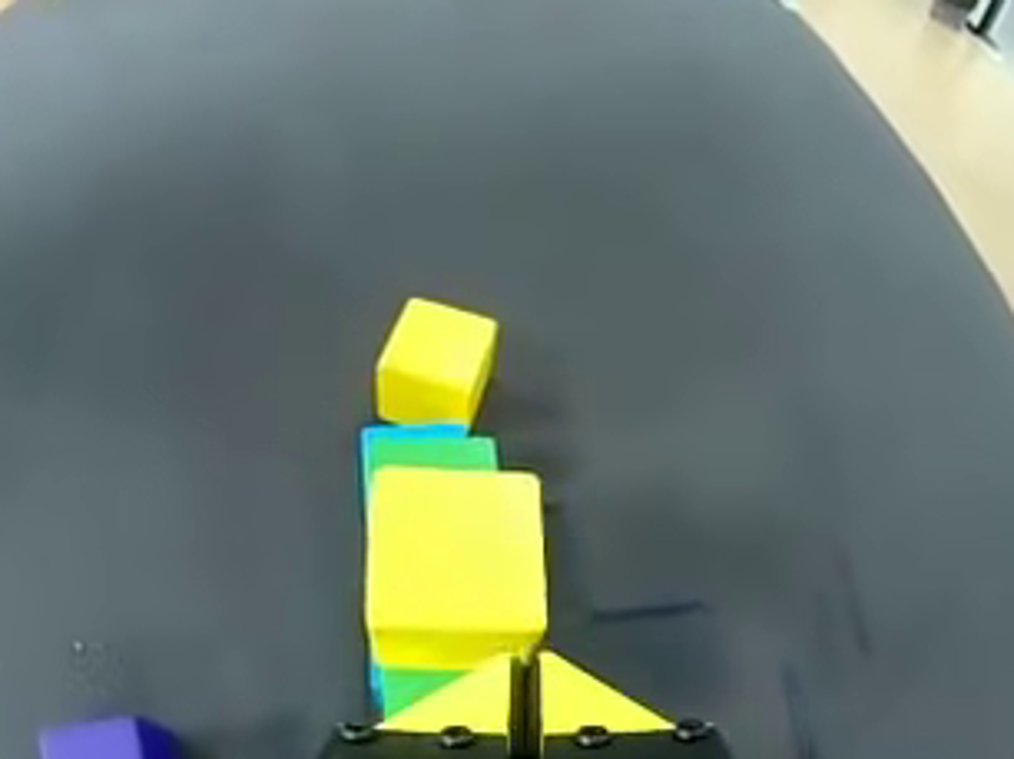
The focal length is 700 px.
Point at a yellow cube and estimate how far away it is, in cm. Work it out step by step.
Location: (432, 372)
Endpoints: (383, 354), (485, 382)
Size in pixels = sqrt((485 - 383)**2 + (382 - 354)**2) = 106 px
Actual size ~ 3.3 cm
Distance = focal length * actual size / size in pixels = 700 * 3.3 / 106 = 21.8 cm
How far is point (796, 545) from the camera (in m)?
0.231
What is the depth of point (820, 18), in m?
2.475
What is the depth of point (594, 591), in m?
0.210
